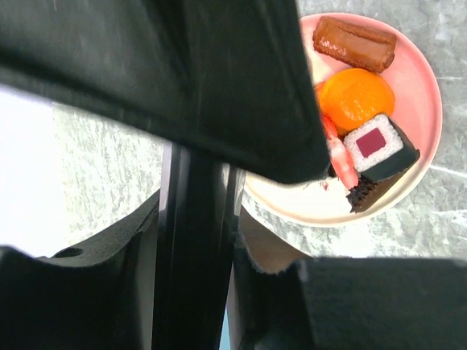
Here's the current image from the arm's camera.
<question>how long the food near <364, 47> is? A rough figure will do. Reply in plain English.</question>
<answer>It's 0.07 metres long.</answer>
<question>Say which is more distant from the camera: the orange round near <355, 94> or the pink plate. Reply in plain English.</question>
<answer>Farther: the pink plate</answer>
